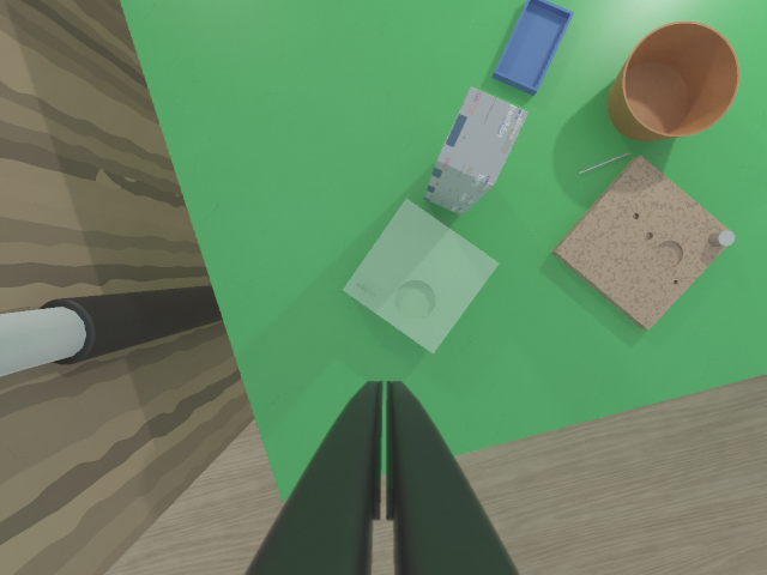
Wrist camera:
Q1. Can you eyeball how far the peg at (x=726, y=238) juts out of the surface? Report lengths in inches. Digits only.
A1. 0.5

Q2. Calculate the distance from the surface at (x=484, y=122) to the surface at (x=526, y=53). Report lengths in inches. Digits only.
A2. 9.0

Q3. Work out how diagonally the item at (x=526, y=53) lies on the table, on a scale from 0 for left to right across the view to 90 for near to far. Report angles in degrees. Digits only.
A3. 66

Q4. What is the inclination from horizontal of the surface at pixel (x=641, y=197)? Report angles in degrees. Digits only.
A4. 0

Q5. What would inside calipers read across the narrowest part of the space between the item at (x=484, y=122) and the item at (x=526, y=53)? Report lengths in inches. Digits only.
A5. 4.1

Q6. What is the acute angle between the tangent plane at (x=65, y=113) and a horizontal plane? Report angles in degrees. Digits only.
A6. 90

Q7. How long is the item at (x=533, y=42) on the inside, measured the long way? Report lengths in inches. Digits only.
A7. 3.7

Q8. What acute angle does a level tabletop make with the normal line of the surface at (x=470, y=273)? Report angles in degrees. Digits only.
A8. 90

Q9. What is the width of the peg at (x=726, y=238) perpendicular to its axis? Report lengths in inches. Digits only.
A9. 0.7

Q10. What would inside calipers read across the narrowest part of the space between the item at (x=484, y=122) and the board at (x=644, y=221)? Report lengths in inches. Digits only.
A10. 4.9

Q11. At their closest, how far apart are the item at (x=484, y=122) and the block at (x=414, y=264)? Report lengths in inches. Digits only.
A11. 0.7

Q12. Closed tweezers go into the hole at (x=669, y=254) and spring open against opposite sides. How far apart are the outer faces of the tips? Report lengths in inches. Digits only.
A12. 1.3

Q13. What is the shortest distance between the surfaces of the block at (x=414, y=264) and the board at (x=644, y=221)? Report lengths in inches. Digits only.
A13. 3.0

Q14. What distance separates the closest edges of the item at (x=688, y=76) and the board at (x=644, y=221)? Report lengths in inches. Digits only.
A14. 0.7

